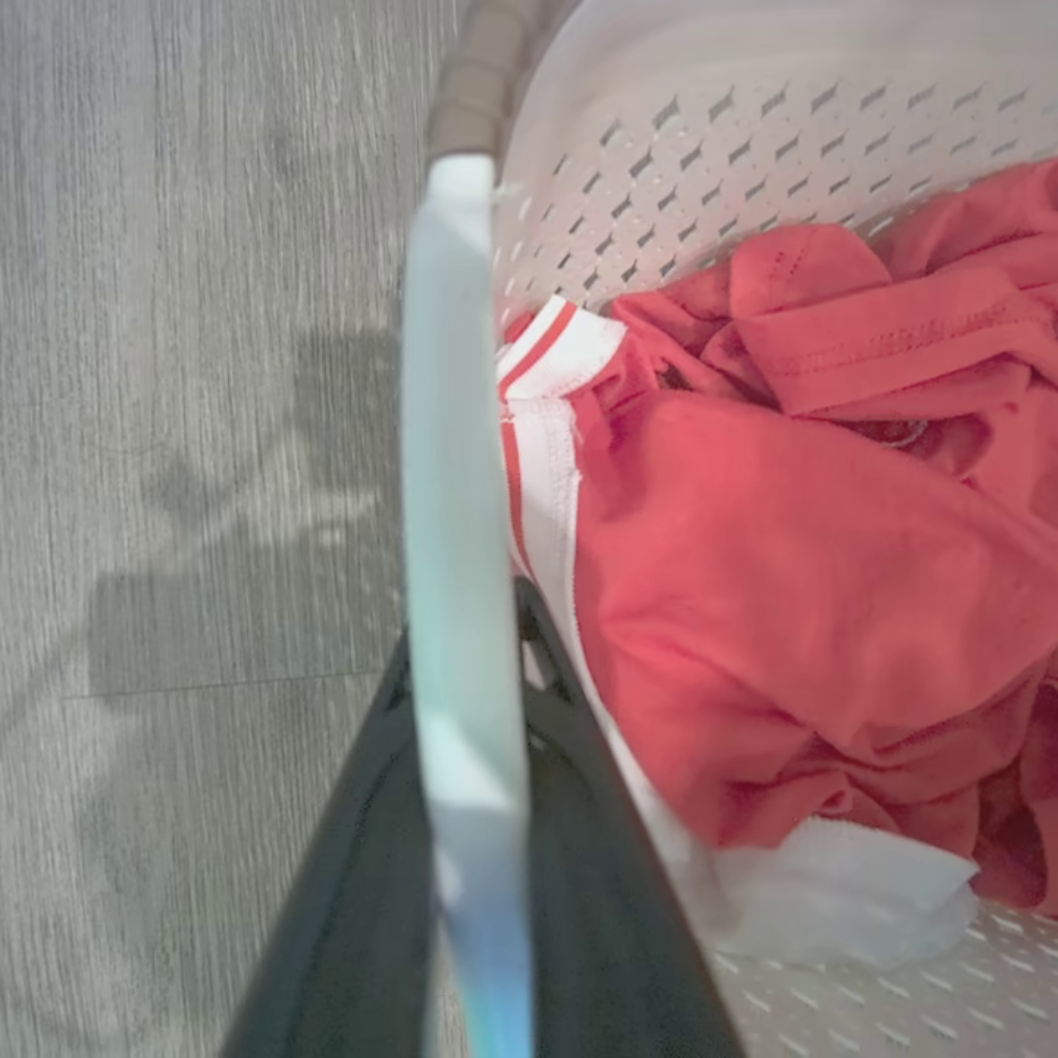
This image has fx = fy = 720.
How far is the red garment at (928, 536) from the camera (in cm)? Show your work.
Real span ≈ 16.8 cm
Endpoints: (869, 824), (1004, 174)
Apparent span = √((1004 - 869)² + (824 - 174)²) = 664 px
Distance from the camera = focal length × real span / apparent span = 720 × 16.8 / 664 = 18.2 cm
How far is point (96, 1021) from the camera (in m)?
0.233
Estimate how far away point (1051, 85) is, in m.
0.149
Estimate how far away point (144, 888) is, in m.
0.235
